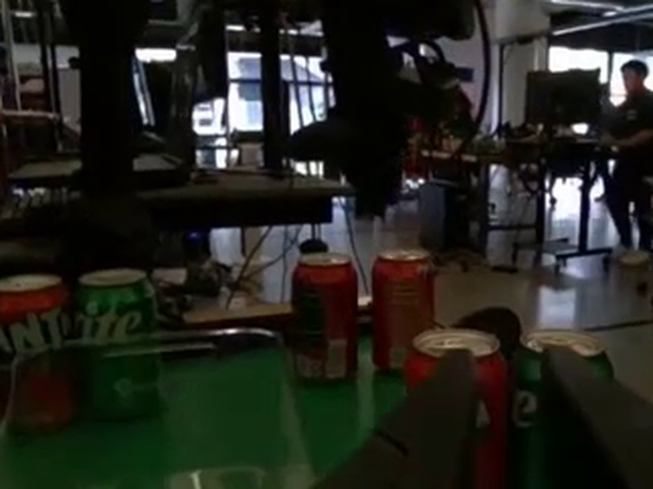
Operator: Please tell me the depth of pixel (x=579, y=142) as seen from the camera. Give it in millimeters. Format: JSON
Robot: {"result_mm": 4424}
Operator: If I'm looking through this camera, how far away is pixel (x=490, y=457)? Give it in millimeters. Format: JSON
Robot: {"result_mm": 393}
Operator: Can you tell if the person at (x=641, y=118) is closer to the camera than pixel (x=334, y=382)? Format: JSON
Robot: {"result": false}
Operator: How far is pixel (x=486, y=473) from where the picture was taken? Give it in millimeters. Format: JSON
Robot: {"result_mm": 394}
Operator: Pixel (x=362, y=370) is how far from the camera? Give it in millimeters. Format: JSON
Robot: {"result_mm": 693}
